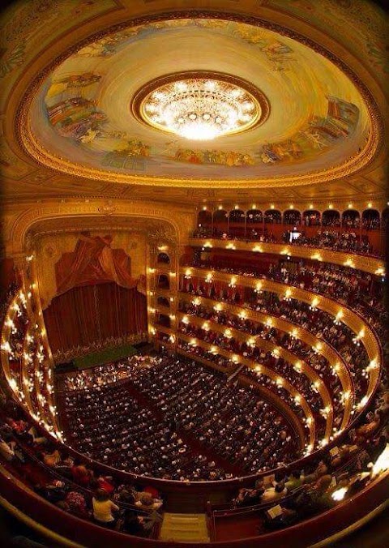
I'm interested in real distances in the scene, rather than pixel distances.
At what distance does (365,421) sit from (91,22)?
34.0ft

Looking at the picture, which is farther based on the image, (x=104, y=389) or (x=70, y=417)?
(x=104, y=389)

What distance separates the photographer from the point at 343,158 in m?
11.8

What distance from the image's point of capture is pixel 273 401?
18594 mm

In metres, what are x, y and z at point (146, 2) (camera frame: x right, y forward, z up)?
(-0.75, 5.14, 4.22)

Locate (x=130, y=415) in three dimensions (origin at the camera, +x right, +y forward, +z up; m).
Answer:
(-3.42, 17.73, -7.61)

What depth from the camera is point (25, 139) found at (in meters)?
9.23

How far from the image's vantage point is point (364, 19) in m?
4.52

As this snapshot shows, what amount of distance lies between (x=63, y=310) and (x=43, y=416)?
34.8ft

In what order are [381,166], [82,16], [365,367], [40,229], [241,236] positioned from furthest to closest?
[241,236], [40,229], [365,367], [381,166], [82,16]

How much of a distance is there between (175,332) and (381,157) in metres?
19.3

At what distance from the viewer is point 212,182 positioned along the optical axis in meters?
16.9

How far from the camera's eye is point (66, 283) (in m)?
22.7

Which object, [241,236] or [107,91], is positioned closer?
[107,91]

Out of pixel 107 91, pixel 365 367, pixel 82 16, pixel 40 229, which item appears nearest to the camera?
pixel 82 16

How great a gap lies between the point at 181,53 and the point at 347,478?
30.6 feet

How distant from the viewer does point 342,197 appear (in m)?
17.2

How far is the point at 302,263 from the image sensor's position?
862 inches

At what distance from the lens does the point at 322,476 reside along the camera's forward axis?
6.57 metres

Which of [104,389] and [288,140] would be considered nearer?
[288,140]

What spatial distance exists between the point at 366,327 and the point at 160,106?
1085cm

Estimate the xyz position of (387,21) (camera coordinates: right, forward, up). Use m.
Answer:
(2.50, 4.26, 3.26)

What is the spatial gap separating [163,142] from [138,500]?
11.1 meters
